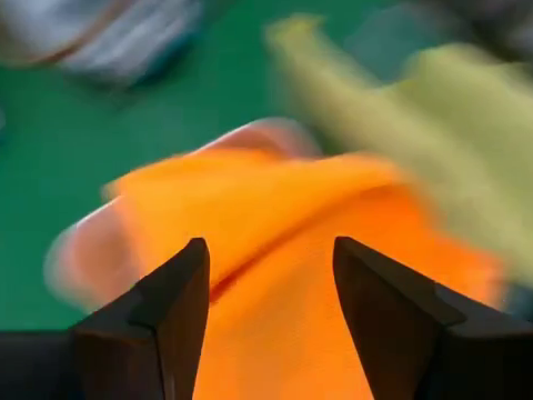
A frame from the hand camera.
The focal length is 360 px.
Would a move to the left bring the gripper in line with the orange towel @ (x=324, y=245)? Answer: no
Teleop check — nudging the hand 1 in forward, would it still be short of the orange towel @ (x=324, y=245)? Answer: yes
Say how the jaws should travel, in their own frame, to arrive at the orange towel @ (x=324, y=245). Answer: right: 1.2 in, down: 0.8 in, forward: 2.0 in
